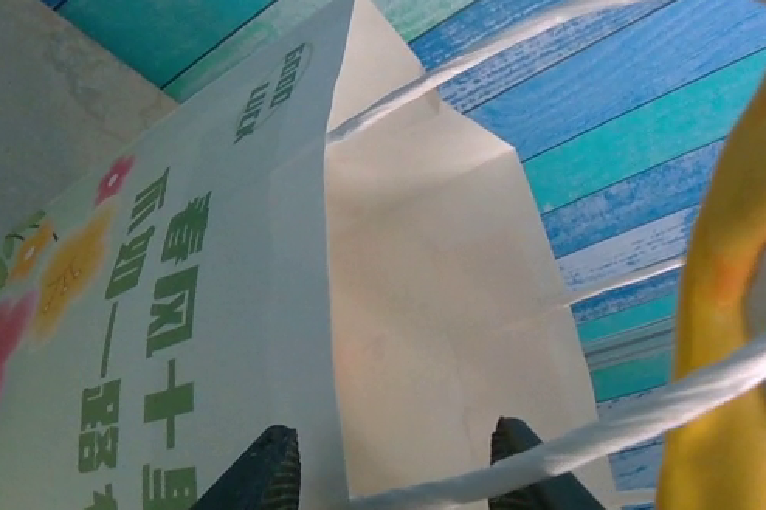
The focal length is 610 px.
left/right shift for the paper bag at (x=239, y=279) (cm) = left by 3.5
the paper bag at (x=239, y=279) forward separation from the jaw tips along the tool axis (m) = 0.047
